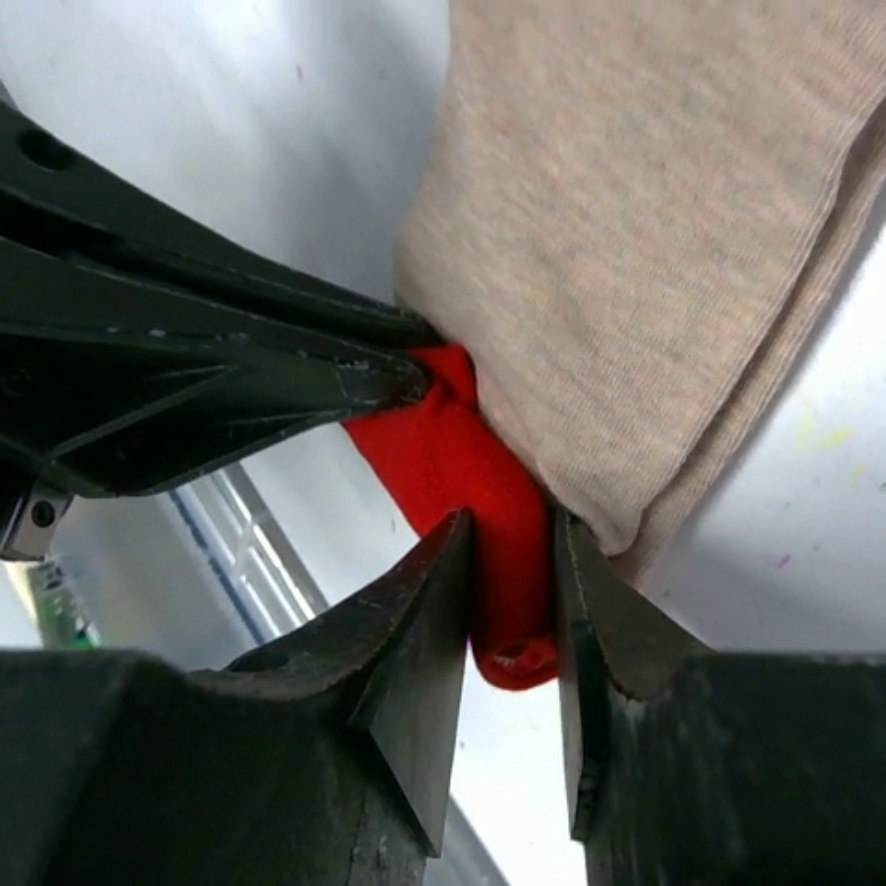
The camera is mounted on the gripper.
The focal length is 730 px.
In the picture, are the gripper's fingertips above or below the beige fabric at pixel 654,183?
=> In the picture, the gripper's fingertips are below the beige fabric at pixel 654,183.
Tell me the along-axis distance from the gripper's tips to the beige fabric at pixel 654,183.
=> 2.3 cm or so.
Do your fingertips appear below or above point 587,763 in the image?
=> The fingertips appear above point 587,763 in the image.
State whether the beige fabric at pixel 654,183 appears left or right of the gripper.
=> Going by the photo, right.
